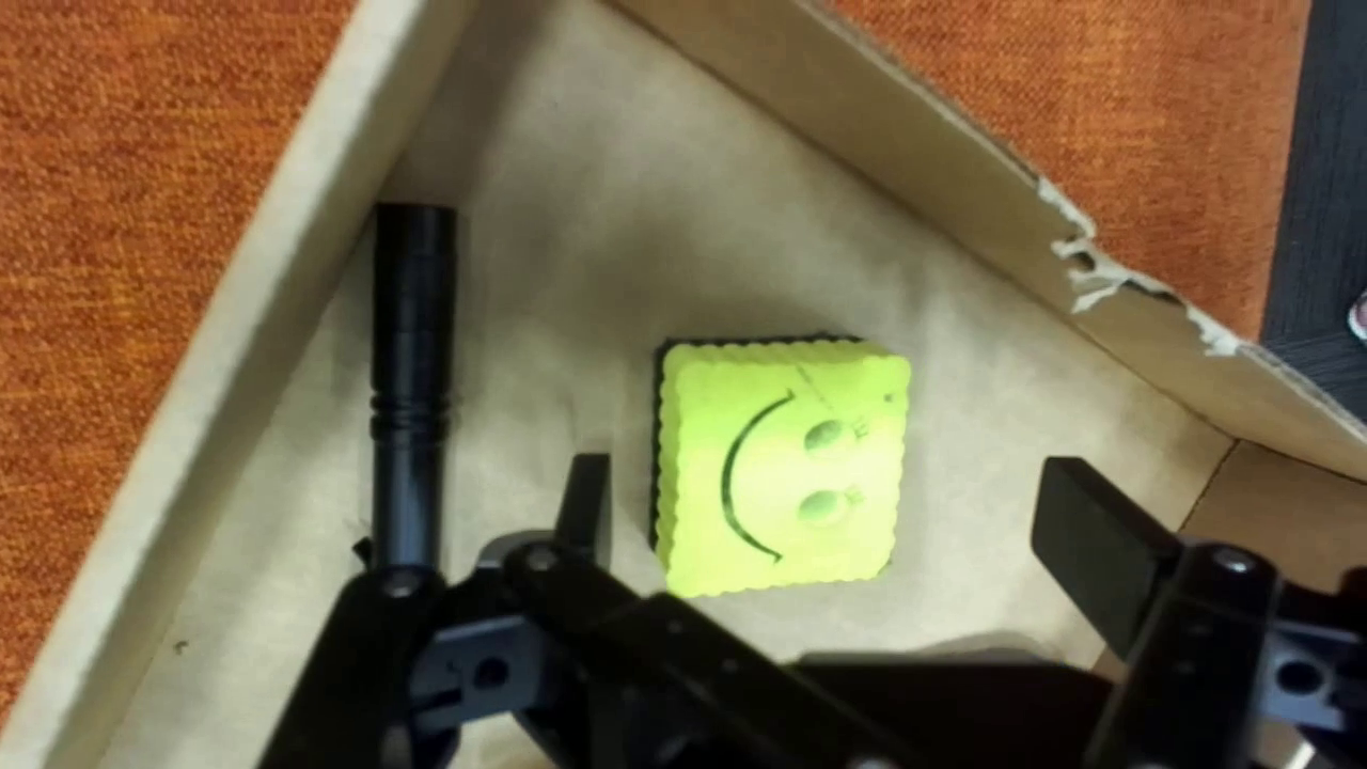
Is the yellow box at (790,469) more than 10 centimeters in width? Write 1 for yes and 0 for no.
0
How far away from the viewer does the yellow box at (790,469) sit in cm?
16.2
how far is it the yellow box at (790,469) to the black flashlight-like cylinder at (410,373)
Measure in cm.
7.9
